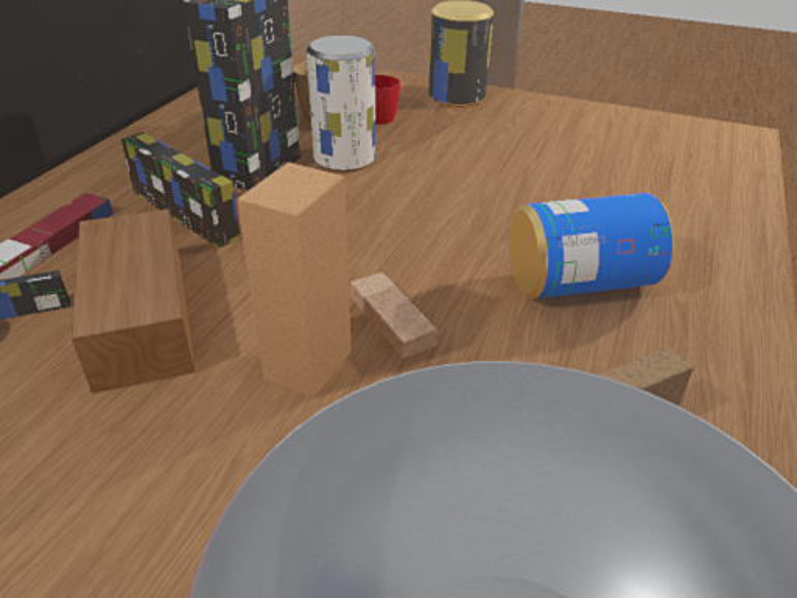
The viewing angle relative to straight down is 52 degrees.
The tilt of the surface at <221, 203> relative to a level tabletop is 90 degrees.
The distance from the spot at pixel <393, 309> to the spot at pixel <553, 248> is 126 millimetres.
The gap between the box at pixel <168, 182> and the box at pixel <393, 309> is 134 millimetres.
